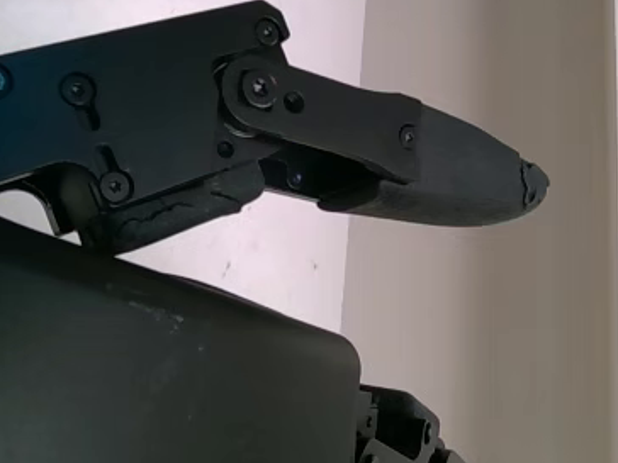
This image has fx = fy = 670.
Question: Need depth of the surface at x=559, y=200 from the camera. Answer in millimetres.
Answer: approximately 667 millimetres

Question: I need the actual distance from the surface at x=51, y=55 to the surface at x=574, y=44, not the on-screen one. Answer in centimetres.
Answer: approximately 69.4 centimetres

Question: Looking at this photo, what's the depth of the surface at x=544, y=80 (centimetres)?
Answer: approximately 68.0 centimetres

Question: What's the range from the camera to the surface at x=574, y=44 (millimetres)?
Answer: approximately 673 millimetres

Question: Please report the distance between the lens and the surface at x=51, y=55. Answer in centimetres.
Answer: approximately 7.3 centimetres

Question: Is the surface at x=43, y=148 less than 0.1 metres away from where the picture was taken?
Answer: yes

